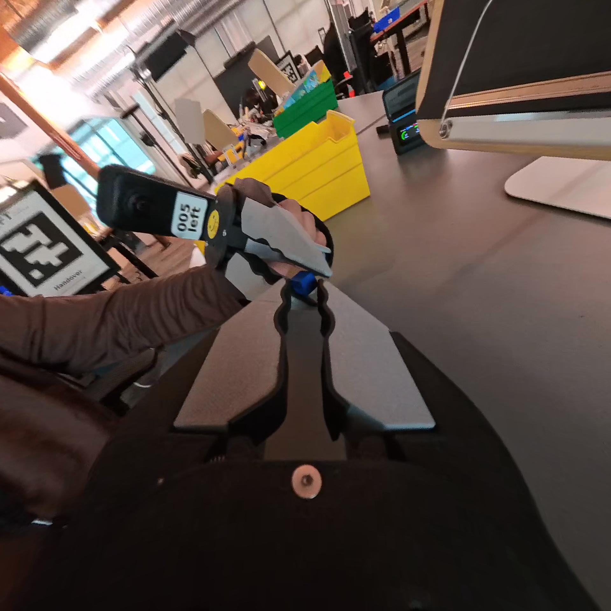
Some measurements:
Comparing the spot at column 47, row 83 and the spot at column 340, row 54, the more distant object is the spot at column 47, row 83.
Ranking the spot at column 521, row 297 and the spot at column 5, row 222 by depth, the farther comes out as the spot at column 5, row 222.
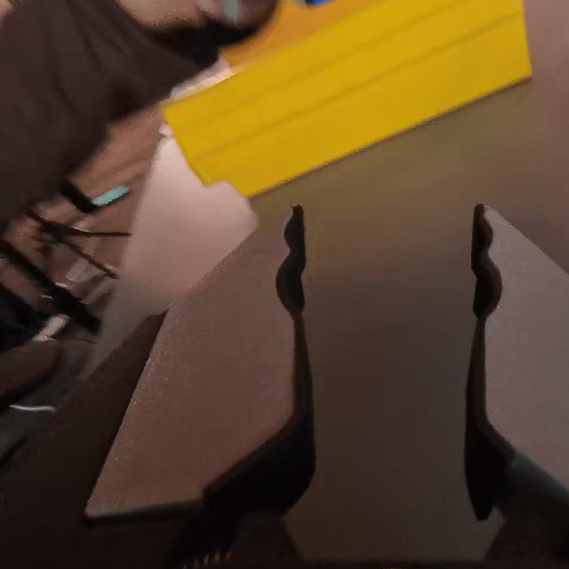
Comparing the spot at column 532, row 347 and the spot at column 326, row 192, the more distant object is the spot at column 326, row 192.
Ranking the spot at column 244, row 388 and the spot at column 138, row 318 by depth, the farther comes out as the spot at column 138, row 318.
